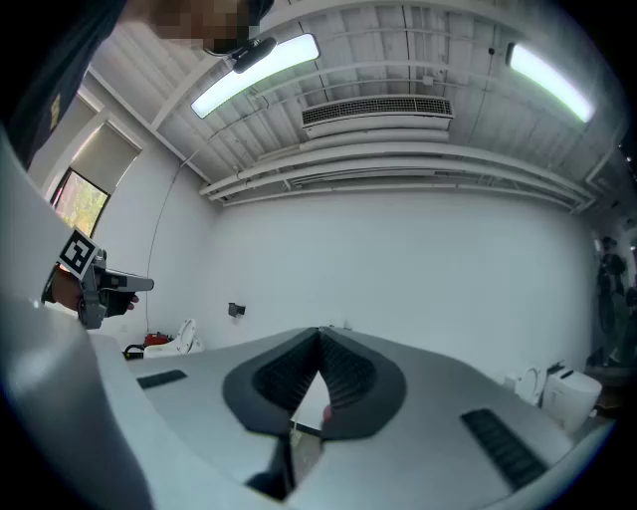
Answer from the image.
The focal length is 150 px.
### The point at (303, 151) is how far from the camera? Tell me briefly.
Around 124 cm.

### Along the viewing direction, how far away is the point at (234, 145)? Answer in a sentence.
The point at (234, 145) sits about 143 cm away.

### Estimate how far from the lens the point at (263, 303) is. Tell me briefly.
Close to 138 cm.

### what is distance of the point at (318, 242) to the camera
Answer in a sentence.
I'd estimate 143 cm.

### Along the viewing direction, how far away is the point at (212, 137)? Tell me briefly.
About 128 cm from the camera.

